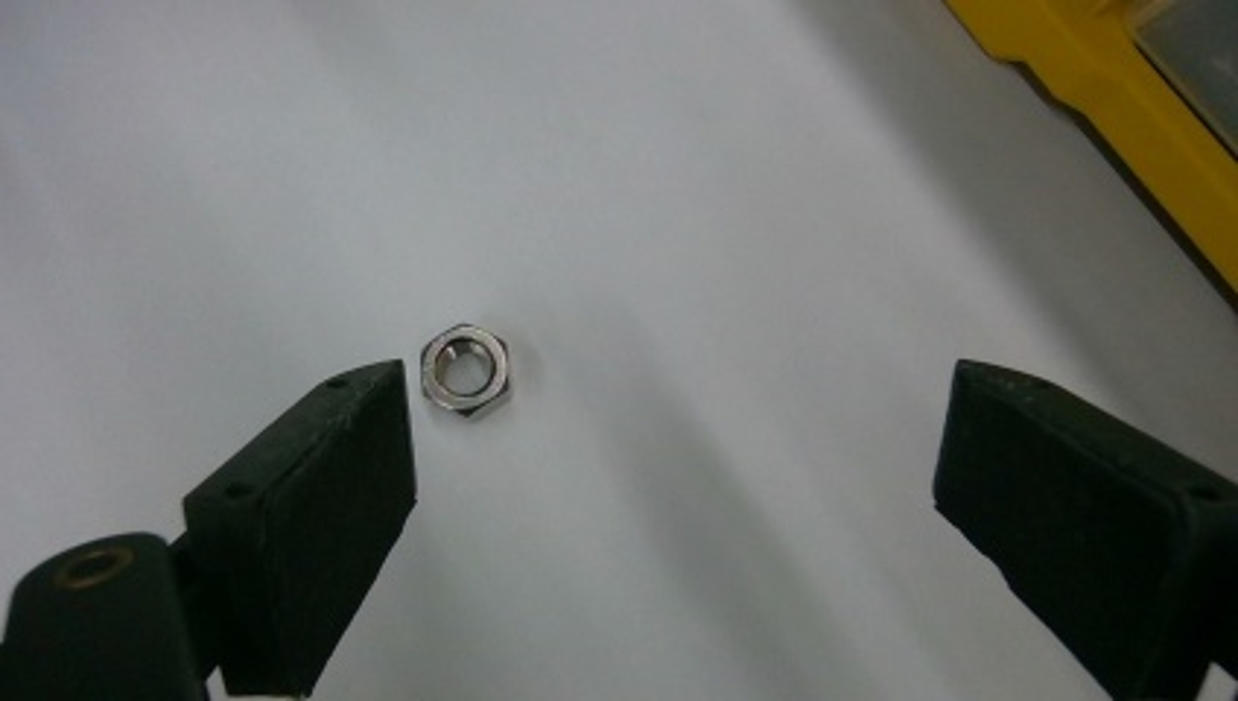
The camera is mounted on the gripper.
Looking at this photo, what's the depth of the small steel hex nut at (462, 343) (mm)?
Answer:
roughly 159 millimeters
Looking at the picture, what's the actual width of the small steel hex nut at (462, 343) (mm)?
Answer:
roughly 21 millimeters
